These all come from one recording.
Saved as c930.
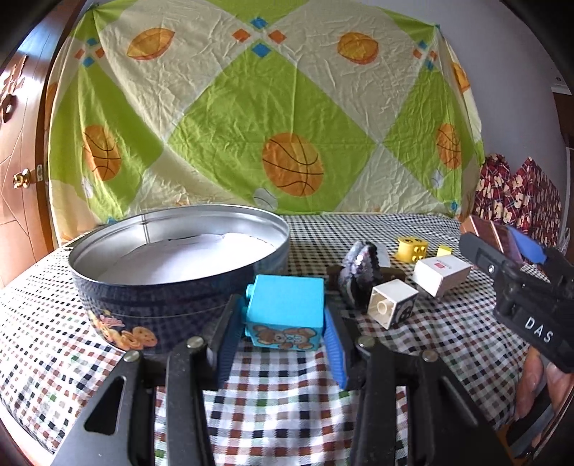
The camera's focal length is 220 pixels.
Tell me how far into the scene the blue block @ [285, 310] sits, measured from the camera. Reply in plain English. The blue block @ [285, 310] lies at roughly 10cm from the camera.
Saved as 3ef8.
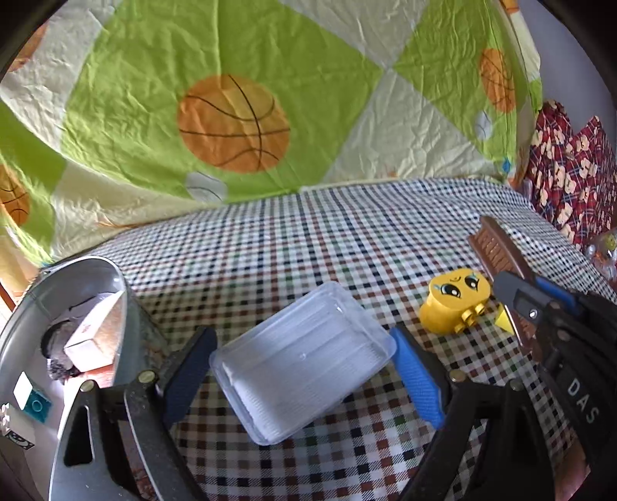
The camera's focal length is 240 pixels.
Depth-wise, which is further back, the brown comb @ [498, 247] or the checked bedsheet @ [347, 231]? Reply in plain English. Given the brown comb @ [498, 247] and the checked bedsheet @ [347, 231], the farther one from the lens is the checked bedsheet.
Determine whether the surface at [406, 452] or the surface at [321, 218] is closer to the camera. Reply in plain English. Between the surface at [406, 452] and the surface at [321, 218], the one more in the foreground is the surface at [406, 452].
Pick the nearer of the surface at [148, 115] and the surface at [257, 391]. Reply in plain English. Weighing the surface at [148, 115] against the surface at [257, 391] for camera distance, the nearer is the surface at [257, 391].
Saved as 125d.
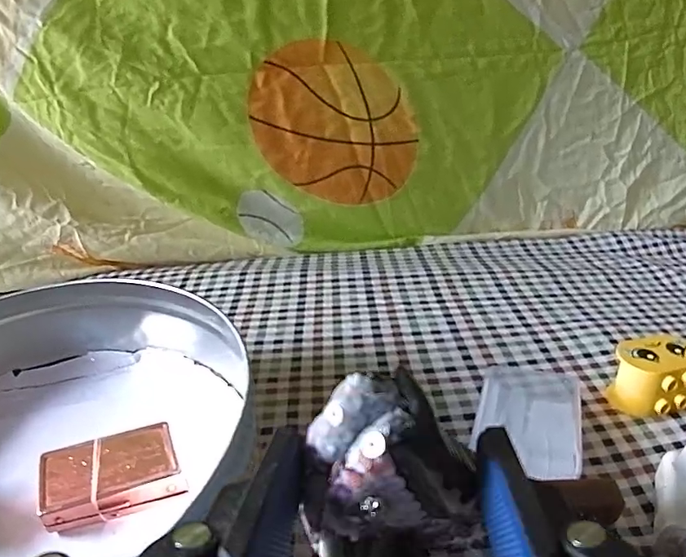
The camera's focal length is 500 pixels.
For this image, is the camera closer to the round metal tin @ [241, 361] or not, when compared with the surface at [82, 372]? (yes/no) Yes.
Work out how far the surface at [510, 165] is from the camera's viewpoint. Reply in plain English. The image puts the surface at [510, 165] at a depth of 48cm.
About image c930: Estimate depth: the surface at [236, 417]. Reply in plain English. The estimated depth of the surface at [236, 417] from the camera is 10cm.
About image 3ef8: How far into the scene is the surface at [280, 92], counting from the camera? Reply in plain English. The camera is separated from the surface at [280, 92] by 26cm.
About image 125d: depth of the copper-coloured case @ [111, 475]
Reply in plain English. Measured from the camera, the copper-coloured case @ [111, 475] is 20cm away.
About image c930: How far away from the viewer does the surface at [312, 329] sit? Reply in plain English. The distance from the camera to the surface at [312, 329] comes out to 10cm.
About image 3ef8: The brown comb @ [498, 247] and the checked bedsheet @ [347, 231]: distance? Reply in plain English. Taking depth into account, the brown comb @ [498, 247] and the checked bedsheet @ [347, 231] are 19cm apart.
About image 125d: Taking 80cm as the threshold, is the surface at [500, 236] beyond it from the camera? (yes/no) No.
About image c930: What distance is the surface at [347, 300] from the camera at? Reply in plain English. The camera is separated from the surface at [347, 300] by 21cm.
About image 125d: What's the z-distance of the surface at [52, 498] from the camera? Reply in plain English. The surface at [52, 498] appears at a camera distance of 18cm.
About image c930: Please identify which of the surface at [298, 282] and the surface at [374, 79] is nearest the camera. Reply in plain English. Between the surface at [374, 79] and the surface at [298, 282], the nearer to the camera turns out to be the surface at [298, 282].
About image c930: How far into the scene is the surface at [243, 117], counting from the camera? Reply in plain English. The distance from the camera to the surface at [243, 117] is 44cm.
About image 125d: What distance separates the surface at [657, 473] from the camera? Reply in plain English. The distance between the lens and the surface at [657, 473] is 18cm.
